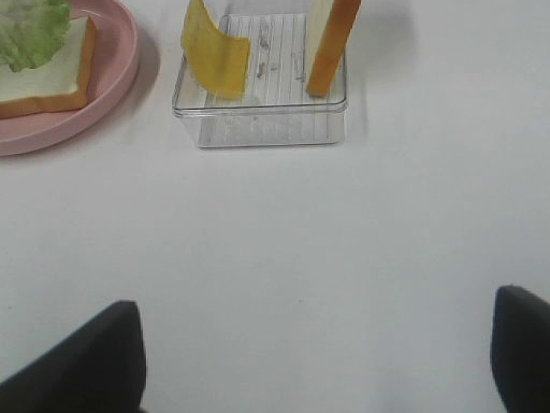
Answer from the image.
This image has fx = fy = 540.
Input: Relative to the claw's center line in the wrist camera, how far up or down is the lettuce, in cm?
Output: 5.2 cm up
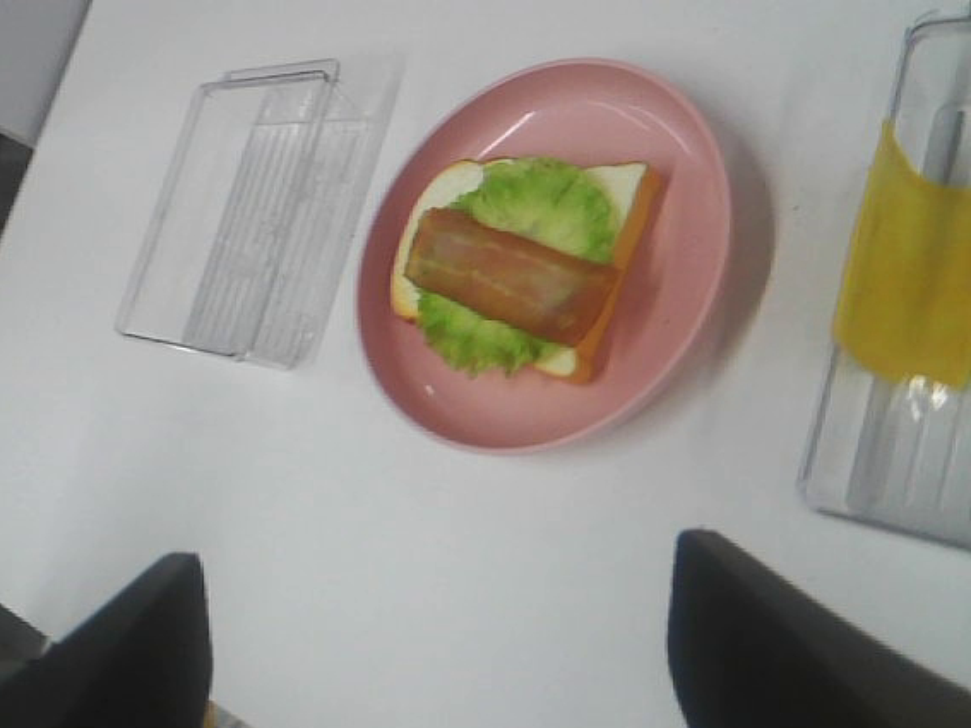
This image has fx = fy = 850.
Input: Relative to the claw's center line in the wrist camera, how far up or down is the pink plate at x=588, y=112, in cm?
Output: 4.3 cm up
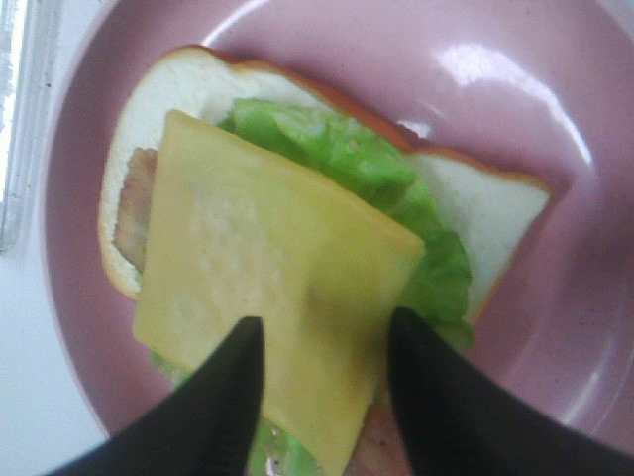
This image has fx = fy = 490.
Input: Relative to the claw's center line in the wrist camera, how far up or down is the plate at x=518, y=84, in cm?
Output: 5.8 cm up
